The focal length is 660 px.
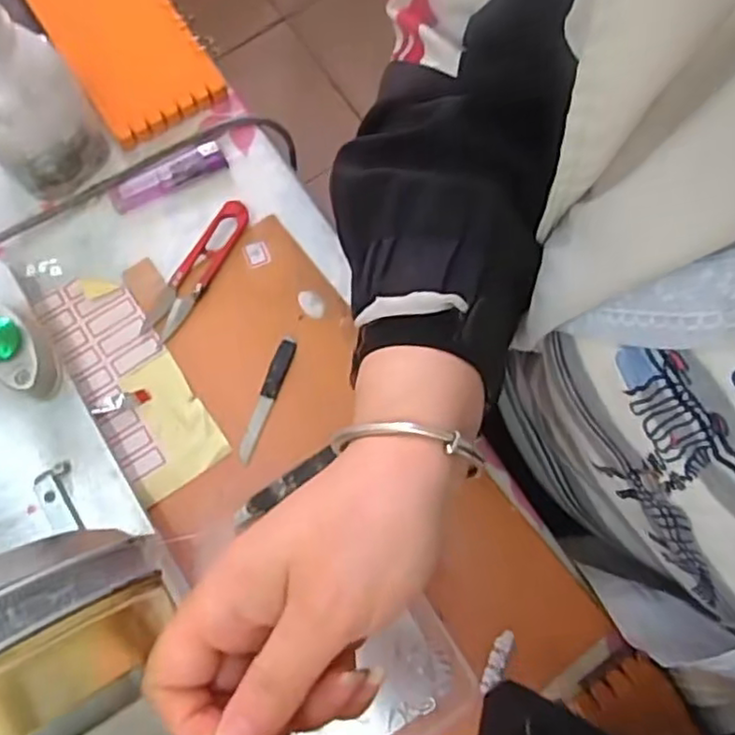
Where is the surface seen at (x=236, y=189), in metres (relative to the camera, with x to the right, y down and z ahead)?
(-0.086, -0.116, 0.429)

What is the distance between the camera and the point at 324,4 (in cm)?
123.1

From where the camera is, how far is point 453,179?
26.6 centimetres

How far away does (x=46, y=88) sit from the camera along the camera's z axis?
0.362 m

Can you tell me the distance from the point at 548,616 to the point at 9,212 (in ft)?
1.371

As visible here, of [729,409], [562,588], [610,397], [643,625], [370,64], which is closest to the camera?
[729,409]

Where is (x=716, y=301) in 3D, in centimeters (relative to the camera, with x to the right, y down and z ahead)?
(11.0, -2.1, 20.7)

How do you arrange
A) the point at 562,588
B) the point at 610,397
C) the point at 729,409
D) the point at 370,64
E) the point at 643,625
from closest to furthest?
the point at 729,409 < the point at 610,397 < the point at 643,625 < the point at 562,588 < the point at 370,64

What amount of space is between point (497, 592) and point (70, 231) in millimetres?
343

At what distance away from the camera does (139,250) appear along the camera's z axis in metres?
0.419

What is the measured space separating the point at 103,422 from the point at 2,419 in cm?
5.4

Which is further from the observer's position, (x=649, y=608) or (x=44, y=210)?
(x=44, y=210)

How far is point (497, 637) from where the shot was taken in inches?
14.61

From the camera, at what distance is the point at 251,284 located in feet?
1.359

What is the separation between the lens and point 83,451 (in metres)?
0.371

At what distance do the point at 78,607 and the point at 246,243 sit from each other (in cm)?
26.5

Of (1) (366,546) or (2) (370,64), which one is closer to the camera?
(1) (366,546)

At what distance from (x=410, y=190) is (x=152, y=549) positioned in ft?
0.755

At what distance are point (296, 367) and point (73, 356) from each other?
0.135m

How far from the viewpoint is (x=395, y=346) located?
0.834 ft

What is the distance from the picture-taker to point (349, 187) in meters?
0.285

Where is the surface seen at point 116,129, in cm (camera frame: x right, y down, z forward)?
(-16.3, -15.4, 42.7)

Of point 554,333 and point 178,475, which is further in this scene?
point 178,475
